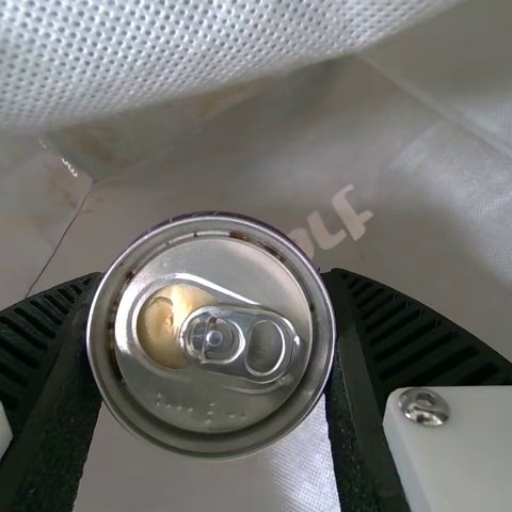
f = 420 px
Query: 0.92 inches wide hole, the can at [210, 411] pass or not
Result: no
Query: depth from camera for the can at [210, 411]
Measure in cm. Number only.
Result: 9.3
